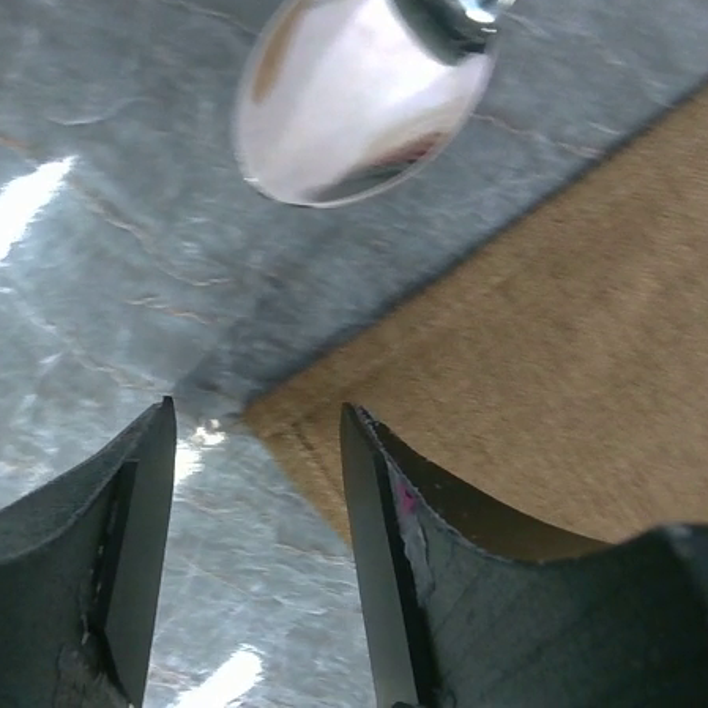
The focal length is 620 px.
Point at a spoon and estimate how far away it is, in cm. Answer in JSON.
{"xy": [368, 70], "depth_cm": 10.6}
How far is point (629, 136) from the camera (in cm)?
13.7
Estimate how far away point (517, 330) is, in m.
0.151
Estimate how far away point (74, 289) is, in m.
0.148
